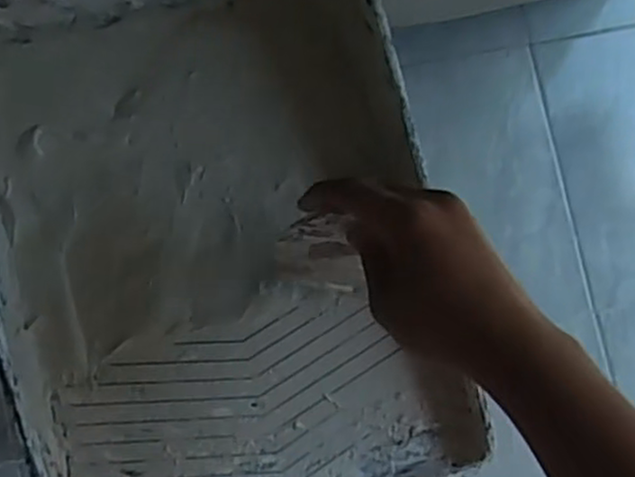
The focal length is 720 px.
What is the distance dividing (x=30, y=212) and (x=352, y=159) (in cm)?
21.3

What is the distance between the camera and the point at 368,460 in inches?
18.53

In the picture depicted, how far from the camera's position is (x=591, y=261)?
102.1 cm

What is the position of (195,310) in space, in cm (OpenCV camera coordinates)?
(-8.0, 4.7, 46.7)

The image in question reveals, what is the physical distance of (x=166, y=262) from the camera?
465mm

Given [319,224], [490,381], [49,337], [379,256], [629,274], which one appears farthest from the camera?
[629,274]

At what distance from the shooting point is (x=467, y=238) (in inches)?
13.58

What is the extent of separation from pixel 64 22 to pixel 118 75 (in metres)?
0.046

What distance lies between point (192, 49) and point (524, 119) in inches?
25.95

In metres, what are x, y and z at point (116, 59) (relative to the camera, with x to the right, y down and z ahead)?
(-0.133, -0.117, 0.477)

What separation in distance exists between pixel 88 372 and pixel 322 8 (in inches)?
11.40

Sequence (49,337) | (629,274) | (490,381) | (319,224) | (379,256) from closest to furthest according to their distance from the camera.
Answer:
(490,381) < (379,256) < (319,224) < (49,337) < (629,274)

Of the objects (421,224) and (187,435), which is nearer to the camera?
(421,224)

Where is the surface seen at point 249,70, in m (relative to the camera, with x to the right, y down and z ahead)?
(-0.046, -0.114, 0.492)

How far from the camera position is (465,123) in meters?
0.996

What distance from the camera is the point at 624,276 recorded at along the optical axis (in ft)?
3.362

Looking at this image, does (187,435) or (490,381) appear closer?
(490,381)

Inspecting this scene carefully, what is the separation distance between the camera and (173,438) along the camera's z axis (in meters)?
0.454

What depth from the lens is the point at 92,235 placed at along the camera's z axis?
1.513ft

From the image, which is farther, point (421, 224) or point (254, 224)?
point (254, 224)

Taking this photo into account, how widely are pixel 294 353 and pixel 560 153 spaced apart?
2.277ft

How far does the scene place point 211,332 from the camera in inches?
18.39

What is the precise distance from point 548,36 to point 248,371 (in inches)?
30.93
